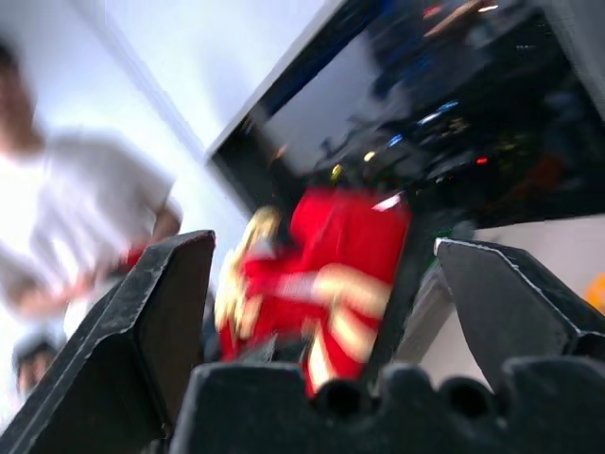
What's the range from the camera to the point at column 498, row 371?
1: 3.1 inches 2: 1.7 inches
1
Need the closer of the point at column 69, row 262 and the point at column 166, row 361 to the camera.
1: the point at column 166, row 361 2: the point at column 69, row 262
1
Please tell me the depth of the point at column 122, row 329 as seen from the camera.
1: 2.4 inches 2: 1.1 inches 3: 1.6 inches
1
What's the z-distance of the point at column 153, row 415 from the camera?
1: 2.7 inches 2: 1.4 inches
1
What's the depth of the point at column 518, row 262 in this frame?
1: 3.0 inches 2: 1.5 inches
1
Tell me the distance from the viewpoint to the point at column 163, row 409.
1: 2.7 inches 2: 1.5 inches
1
